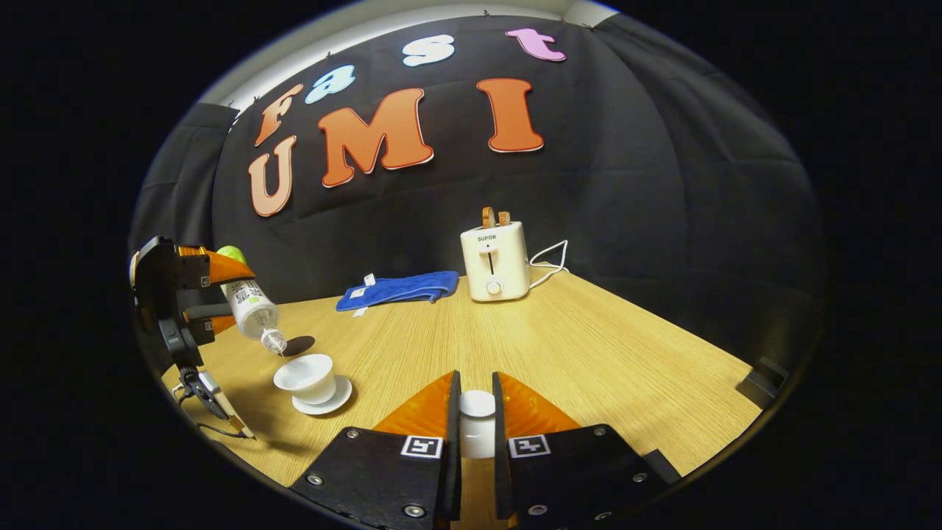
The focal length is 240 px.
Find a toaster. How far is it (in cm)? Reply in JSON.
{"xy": [494, 254], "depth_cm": 48.7}
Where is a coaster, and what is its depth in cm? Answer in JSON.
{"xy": [299, 344], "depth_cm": 40.7}
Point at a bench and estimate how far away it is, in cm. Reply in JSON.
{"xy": [589, 353], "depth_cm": 26.6}
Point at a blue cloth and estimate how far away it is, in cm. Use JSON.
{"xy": [401, 288], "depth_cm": 67.2}
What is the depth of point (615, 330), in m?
0.30
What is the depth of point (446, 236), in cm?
75.4
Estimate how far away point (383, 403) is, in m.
0.23
